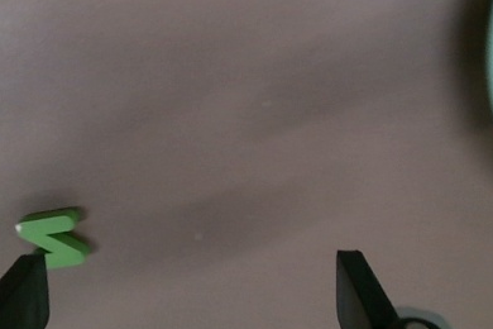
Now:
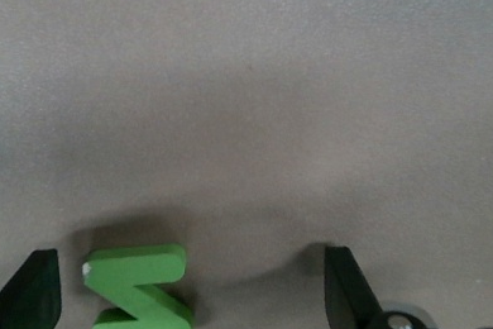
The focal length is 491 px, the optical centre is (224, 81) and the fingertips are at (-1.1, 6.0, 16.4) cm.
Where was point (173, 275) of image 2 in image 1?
[67, 227]
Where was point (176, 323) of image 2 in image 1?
[73, 253]
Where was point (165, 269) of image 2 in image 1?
[63, 224]
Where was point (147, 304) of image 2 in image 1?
[55, 243]
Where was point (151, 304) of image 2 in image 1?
[57, 243]
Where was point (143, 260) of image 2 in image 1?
[50, 220]
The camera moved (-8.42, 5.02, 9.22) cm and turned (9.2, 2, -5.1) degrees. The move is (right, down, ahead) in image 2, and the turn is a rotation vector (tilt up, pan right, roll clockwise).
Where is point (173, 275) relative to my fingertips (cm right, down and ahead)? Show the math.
Same point in image 1: (67, 227)
Lens distortion: small
Without the rotation = (67, 227) rotated by (-9.2, -2, 5.1) degrees = (20, 303)
Shift in x = 20 - 173 = -153 px
Pixels from centre = 20 - 224 = -204 px
Depth = (focal length · move right - pixels from centre · move ahead) / shift = (491 · (-8.42) - (-204) · 9.22) / (-153) = (-4134.22 - (-1880.88)) / (-153) = -2253.34 / (-153) = 14.7 cm
Right of the camera = (x - centre x) · depth / focal length = (173 - 224) · 14.7 / 491 = -1.5 cm
Down from the camera = (y - centre y) · depth / focal length = (275 - 81) · 14.7 / 491 = 5.8 cm
From the fingertips = (right, down, depth) - fingertips = (-1.5, 5.8, 14.7) - (-1.1, 6.0, 16.4) = (-0.4, -0.2, -1.7) cm
Between the fingers? yes
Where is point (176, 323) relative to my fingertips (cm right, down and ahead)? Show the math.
Same point in image 1: (73, 253)
Lens distortion: small
Without the rotation = (73, 253) rotated by (-9.2, -2, 5.1) degrees = (23, 334)
Shift in x = 23 - 176 = -153 px
Pixels from centre = 23 - 224 = -201 px
Depth = (focal length · move right - pixels from centre · move ahead) / shift = (491 · (-8.42) - (-201) · 9.22) / (-153) = (-4134.22 - (-1853.22)) / (-153) = -2281 / (-153) = 14.9 cm
Right of the camera = (x - centre x) · depth / focal length = (176 - 224) · 14.9 / 491 = -1.5 cm
Down from the camera = (y - centre y) · depth / focal length = (323 - 81) · 14.9 / 491 = 7.3 cm
From the fingertips = (right, down, depth) - fingertips = (-1.5, 7.3, 14.9) - (-1.1, 6.0, 16.4) = (-0.4, 1.3, -1.5) cm
Between the fingers? maybe
